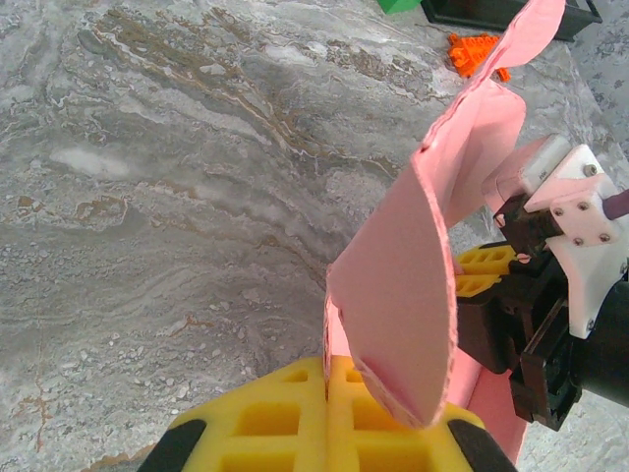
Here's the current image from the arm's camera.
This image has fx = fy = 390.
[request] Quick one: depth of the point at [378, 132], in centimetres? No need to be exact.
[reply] 30 centimetres
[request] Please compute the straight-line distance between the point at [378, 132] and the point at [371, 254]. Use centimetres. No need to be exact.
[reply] 25 centimetres
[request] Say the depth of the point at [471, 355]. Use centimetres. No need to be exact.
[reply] 23 centimetres
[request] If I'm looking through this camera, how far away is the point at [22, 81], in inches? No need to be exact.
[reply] 7 inches
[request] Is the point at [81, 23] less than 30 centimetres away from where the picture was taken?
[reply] yes
